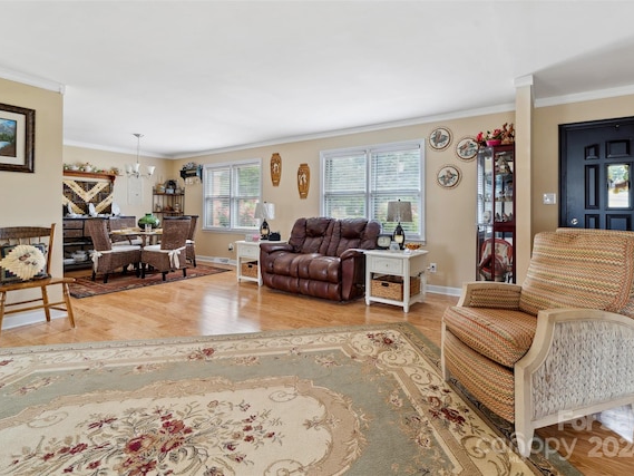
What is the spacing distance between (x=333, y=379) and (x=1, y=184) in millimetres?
3410

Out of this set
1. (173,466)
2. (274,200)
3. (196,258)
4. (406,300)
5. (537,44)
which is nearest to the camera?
(173,466)

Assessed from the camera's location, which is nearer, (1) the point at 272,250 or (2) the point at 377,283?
(2) the point at 377,283

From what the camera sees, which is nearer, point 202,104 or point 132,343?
point 132,343

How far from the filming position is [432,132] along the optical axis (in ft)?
14.9

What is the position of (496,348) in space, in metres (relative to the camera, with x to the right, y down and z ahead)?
(0.84, 0.52, 1.59)

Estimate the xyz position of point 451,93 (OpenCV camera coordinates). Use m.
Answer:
(1.46, -1.57, 3.68)

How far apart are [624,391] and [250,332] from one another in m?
2.52

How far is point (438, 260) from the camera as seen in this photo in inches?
180

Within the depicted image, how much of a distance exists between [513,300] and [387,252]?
1.75m

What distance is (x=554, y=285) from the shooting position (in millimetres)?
2014

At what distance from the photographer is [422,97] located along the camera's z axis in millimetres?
3812

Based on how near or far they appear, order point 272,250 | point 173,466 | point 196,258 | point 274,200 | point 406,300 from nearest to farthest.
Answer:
point 173,466 < point 406,300 < point 272,250 < point 274,200 < point 196,258

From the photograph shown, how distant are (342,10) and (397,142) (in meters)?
2.80

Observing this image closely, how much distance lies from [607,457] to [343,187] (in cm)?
435

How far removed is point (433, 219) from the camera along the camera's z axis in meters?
4.59

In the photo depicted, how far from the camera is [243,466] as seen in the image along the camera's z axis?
4.63 ft

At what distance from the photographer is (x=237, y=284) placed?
5.03 metres

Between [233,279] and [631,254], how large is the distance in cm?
478

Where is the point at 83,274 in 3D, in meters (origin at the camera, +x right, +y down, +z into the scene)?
(-4.01, 0.63, 5.80)

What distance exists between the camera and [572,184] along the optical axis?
146 inches

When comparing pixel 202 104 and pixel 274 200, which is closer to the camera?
pixel 202 104

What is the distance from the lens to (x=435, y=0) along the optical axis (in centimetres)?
211
